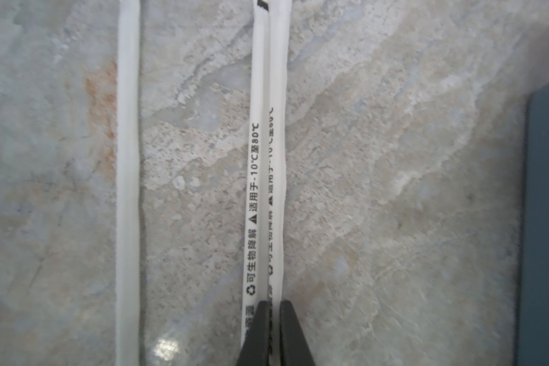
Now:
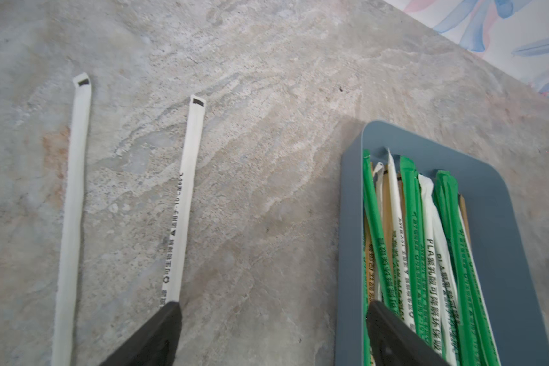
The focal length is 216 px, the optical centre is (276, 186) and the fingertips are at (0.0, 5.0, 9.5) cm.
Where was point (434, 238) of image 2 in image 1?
out of view
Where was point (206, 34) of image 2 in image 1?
out of view
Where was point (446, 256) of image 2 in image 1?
out of view
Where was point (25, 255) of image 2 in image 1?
[78, 244]
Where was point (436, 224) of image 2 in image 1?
out of view
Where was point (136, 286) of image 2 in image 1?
[214, 298]
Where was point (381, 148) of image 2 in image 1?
out of view
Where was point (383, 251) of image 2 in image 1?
out of view
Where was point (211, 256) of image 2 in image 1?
[314, 262]
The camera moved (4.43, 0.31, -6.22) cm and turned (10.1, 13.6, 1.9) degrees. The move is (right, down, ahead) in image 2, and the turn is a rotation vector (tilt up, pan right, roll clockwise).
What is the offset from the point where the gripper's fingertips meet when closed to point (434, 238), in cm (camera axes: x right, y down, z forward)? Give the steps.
In image 1: out of view, so can't triangulate
Estimated depth ≈ 21.1 cm
Right of the camera ≈ 15.6 cm
Down from the camera ≈ 4.8 cm
Offset = (right, down, depth) - fingertips = (15.6, 4.8, 21.1) - (0.0, 5.0, 9.5) = (15.6, -0.2, 11.6) cm
Would closing now pinch that exact spot? no
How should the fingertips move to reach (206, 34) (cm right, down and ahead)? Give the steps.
In image 1: out of view, so can't triangulate
Estimated depth ≈ 22.5 cm
Right of the camera ≈ -7.2 cm
Down from the camera ≈ -14.9 cm
Offset = (right, down, depth) - fingertips = (-7.2, -14.9, 22.5) - (0.0, 5.0, 9.5) = (-7.2, -19.9, 13.0) cm
Would closing now pinch that exact spot? no
